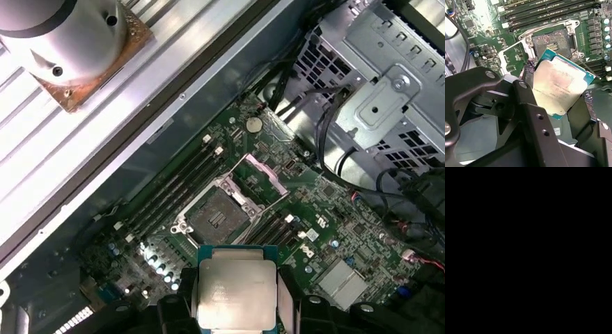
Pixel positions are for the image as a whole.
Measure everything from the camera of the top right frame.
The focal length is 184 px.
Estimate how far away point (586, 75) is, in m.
0.142
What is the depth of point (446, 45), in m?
0.334
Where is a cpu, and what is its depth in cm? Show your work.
Position in the image: (561, 85)
Edge pixels: (534, 72), (578, 99)
Apparent size = sqrt((578 - 534)**2 + (99 - 72)**2) = 52 px
Actual size ~ 4.0 cm
Depth = focal length * actual size / apparent size = 184 * 4.0 / 52 = 14.2 cm
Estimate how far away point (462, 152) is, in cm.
30.1
